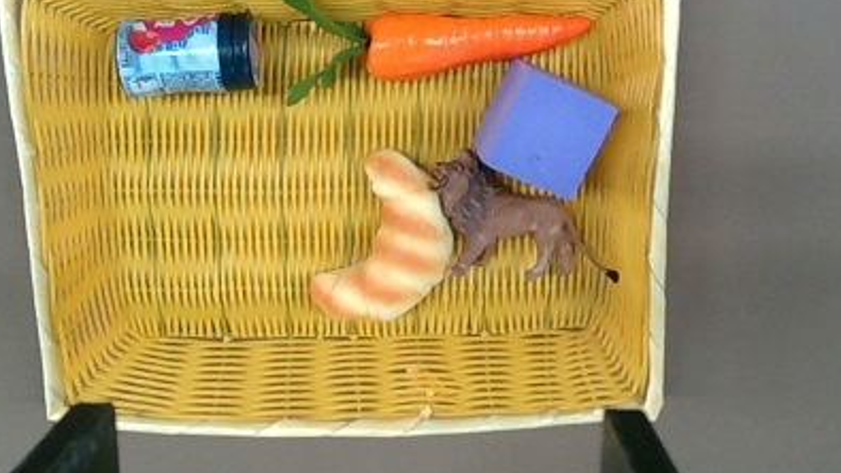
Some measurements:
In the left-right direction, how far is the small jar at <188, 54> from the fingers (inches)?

left 4.8 in

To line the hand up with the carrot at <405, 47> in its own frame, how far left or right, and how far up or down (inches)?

right 0.2 in and up 2.7 in

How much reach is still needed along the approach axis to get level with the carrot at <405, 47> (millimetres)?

345 mm

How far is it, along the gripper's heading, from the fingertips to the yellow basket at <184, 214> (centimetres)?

38.5 cm

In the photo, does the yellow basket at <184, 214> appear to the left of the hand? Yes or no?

yes

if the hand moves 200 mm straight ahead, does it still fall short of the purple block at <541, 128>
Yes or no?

yes

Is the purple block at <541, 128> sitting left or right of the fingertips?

right

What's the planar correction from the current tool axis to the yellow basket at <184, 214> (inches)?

left 5.7 in and down 1.7 in

